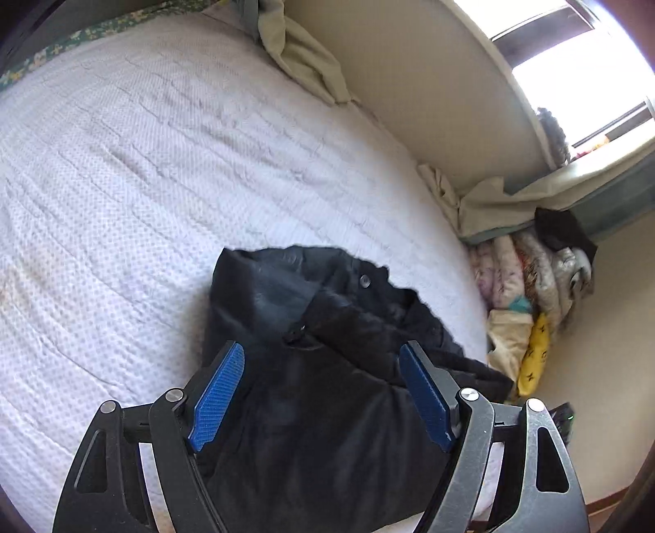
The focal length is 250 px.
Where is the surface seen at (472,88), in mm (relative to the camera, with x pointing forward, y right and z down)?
(546, 511, -632)

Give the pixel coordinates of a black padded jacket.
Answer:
(328, 369)

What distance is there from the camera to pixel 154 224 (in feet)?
0.679

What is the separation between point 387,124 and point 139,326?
919mm

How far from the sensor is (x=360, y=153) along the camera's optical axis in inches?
21.68

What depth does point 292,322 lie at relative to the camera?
7.77 inches

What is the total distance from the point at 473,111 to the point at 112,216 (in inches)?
39.42

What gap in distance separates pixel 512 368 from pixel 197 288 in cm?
92.5

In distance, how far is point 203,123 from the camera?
28.9 cm

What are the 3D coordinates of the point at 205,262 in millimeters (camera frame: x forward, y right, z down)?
(234, -115, -15)

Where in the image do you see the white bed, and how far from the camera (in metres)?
[143,185], 0.209 metres

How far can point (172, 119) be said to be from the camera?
256 millimetres

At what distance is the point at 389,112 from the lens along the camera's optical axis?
2.355 feet

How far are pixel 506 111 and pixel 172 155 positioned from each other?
0.999 m

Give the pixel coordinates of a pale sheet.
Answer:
(184, 143)

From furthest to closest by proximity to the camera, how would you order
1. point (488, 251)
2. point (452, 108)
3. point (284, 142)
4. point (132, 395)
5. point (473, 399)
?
1. point (488, 251)
2. point (452, 108)
3. point (284, 142)
4. point (132, 395)
5. point (473, 399)

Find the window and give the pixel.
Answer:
(581, 62)

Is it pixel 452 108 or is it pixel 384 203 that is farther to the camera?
pixel 452 108

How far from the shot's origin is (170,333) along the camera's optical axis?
183 millimetres

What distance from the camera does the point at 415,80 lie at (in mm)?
592

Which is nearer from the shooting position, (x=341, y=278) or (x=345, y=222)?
(x=341, y=278)
